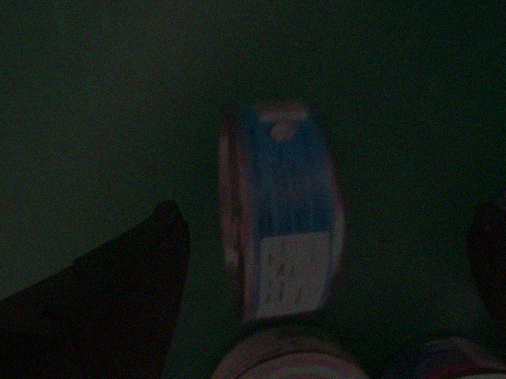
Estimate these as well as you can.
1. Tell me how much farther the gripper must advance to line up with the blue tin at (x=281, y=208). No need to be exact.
34 millimetres
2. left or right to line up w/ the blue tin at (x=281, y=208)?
left
